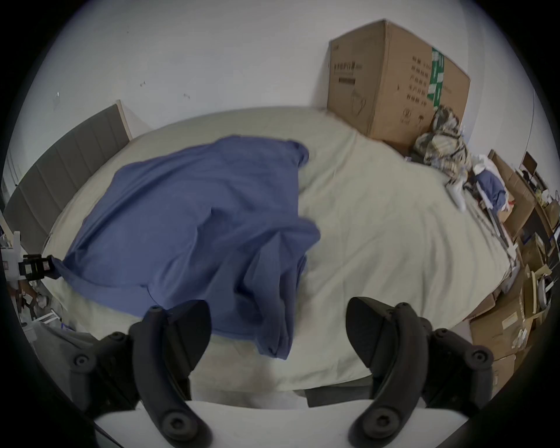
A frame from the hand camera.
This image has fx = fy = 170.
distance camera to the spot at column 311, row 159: 34.6 centimetres
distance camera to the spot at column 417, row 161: 40.5 centimetres
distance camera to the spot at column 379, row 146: 44.0 centimetres
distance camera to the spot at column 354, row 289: 16.5 centimetres
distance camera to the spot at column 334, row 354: 12.2 centimetres
